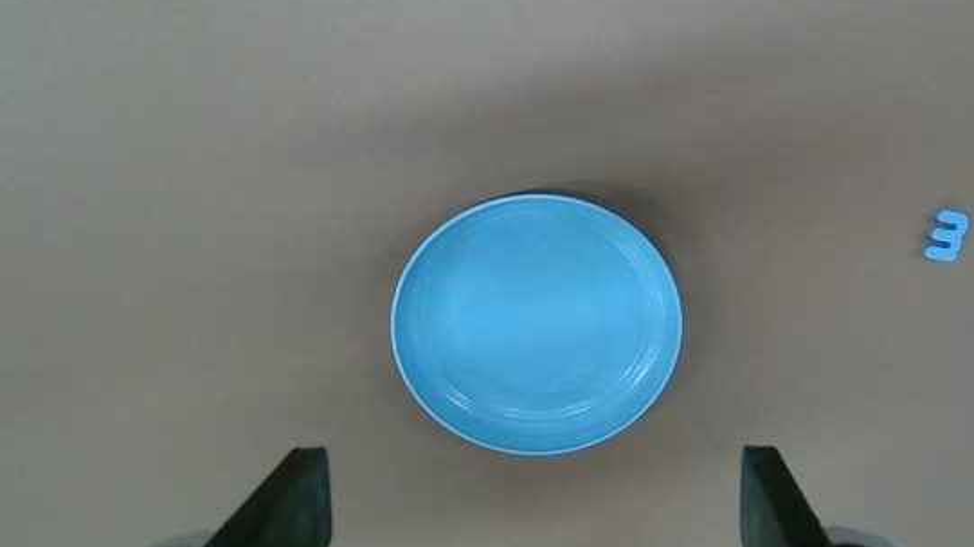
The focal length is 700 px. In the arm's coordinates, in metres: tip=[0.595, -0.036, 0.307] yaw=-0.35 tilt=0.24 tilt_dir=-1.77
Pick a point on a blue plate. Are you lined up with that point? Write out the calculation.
Blue plate: pixel (539, 324)
Where the gripper would land: (547, 141)
Error right in the image ~ -0.010 m
Error up in the image ~ -0.130 m
Image right, in the arm's axes = (cos(yaw), sin(yaw)) = (cos(-0.35), sin(-0.35)) = (0.939, -0.343)
Image up, in the arm's axes = (-sin(yaw), cos(yaw)) = (0.343, 0.939)
Move = error right * image right + error up * image up = -0.010 * (0.939, -0.343) + (-0.130) * (0.343, 0.939) = (-0.054, -0.119) m
Target = tip + move = (0.595, -0.036) + (-0.054, -0.119) = (0.541, -0.155) m
Length of the move = sqrt((-0.054)**2 + (-0.119)**2) = 0.131 m
Lined up (within 0.02 m)? 0.131 >= 0.02, so no
